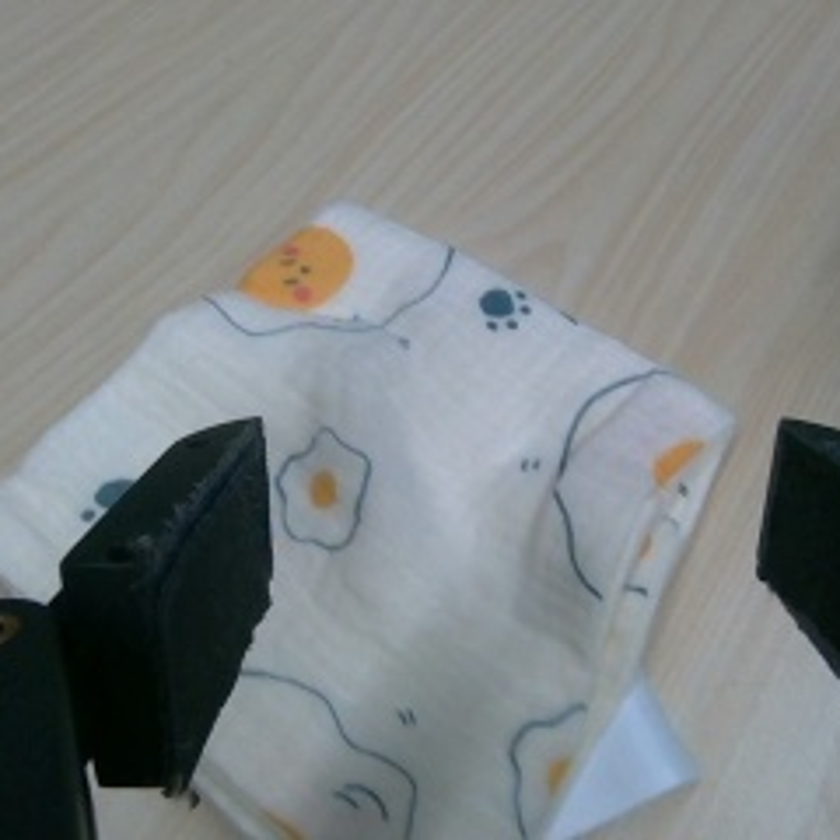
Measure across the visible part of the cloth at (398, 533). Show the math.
True span ≈ 14.9 cm
Edge pixels: (186, 308), (592, 738)
Apparent span = √((592 − 186)² + (738 − 308)²) = 591 px
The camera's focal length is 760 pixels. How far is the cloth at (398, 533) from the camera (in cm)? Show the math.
Distance = focal length × true span ÷ apparent span = 760 × 14.9 ÷ 591 = 19.2 cm
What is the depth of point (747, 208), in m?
0.265
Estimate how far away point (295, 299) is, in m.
0.219
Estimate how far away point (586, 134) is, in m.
0.281
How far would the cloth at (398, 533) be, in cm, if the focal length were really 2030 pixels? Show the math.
Distance = focal length × true span ÷ apparent span = 2030 × 14.9 ÷ 591 = 51.2 cm
